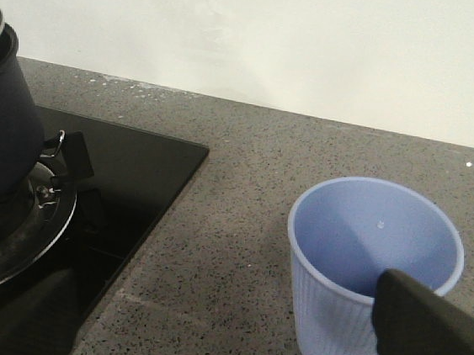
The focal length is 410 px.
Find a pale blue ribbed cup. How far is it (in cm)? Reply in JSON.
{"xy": [363, 246], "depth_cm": 24.2}
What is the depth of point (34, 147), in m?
0.301
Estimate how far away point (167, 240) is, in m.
0.339
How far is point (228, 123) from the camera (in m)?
0.457
